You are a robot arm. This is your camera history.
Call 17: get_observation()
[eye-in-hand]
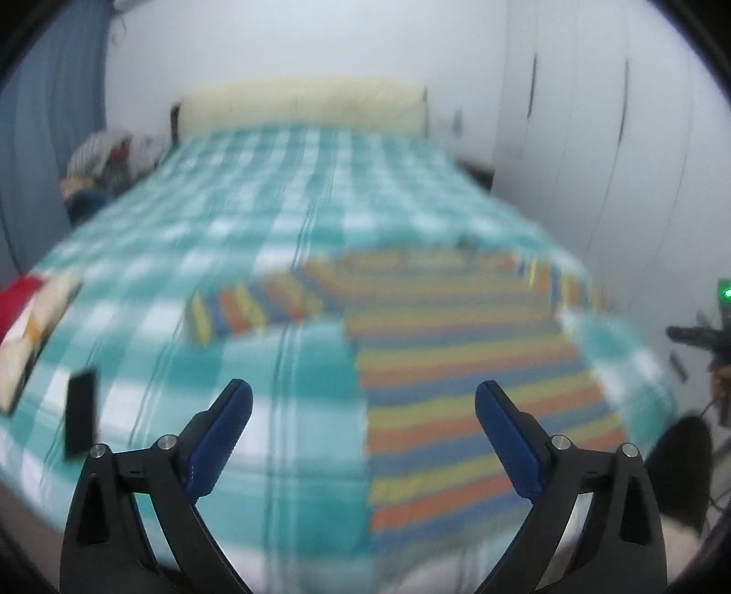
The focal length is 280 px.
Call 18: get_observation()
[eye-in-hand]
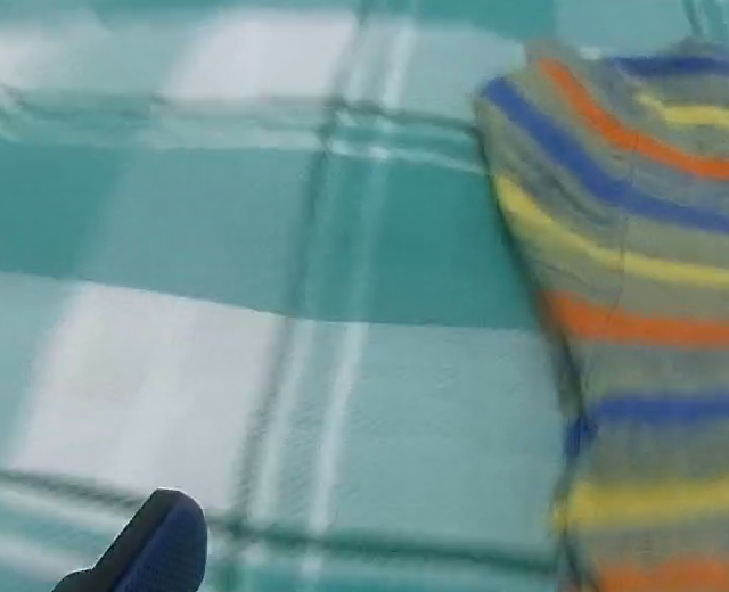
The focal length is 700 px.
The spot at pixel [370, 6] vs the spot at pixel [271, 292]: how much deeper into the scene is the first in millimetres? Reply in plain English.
107 mm more distance.
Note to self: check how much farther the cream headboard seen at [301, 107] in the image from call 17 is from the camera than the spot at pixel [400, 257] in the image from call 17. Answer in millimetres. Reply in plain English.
The cream headboard seen at [301, 107] in the image from call 17 is 772 mm farther back.
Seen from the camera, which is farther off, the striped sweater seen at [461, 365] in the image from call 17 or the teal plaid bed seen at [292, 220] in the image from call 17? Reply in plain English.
It would be the teal plaid bed.
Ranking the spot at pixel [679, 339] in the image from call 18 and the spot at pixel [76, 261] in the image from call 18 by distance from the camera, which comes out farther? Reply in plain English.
The spot at pixel [76, 261] in the image from call 18 is the farther one.
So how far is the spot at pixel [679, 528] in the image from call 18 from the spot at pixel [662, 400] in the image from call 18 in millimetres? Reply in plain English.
About 38 mm apart.
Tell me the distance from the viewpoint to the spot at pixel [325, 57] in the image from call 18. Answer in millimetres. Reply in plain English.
Looks like 306 mm.
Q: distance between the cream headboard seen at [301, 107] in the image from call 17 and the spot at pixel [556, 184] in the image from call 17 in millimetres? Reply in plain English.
~1515 mm
